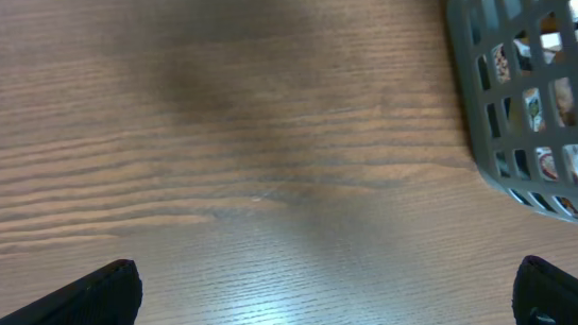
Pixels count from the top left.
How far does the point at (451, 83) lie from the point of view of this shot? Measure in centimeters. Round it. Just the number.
30

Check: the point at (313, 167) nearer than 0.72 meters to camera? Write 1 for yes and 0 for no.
1

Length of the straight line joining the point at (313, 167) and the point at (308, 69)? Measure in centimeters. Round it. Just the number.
8

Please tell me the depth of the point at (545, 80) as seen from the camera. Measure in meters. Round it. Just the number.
0.19

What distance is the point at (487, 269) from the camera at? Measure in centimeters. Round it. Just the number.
29

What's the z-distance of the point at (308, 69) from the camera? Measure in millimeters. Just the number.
290

